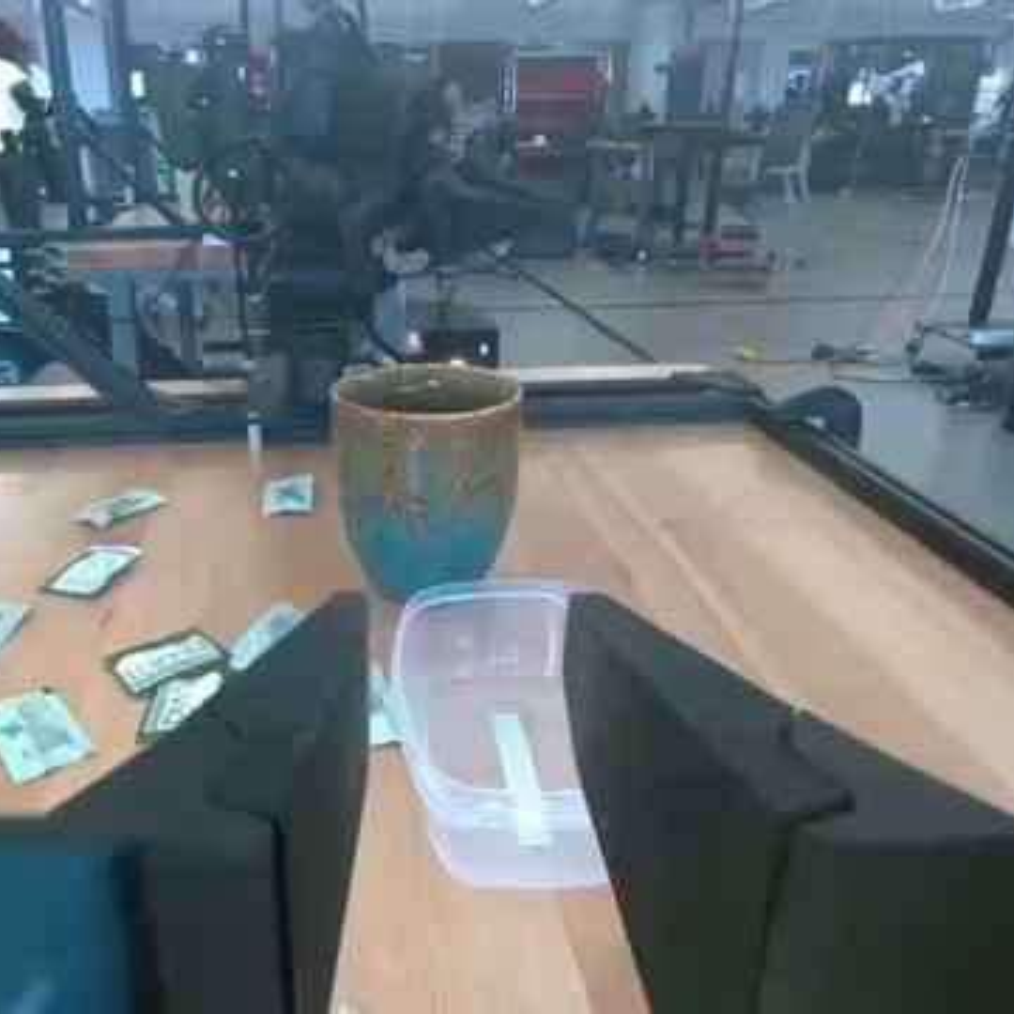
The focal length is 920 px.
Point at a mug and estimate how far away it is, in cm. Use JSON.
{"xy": [412, 474], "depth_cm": 43.9}
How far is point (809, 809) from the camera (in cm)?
6.1
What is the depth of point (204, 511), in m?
0.62
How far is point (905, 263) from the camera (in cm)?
406.4
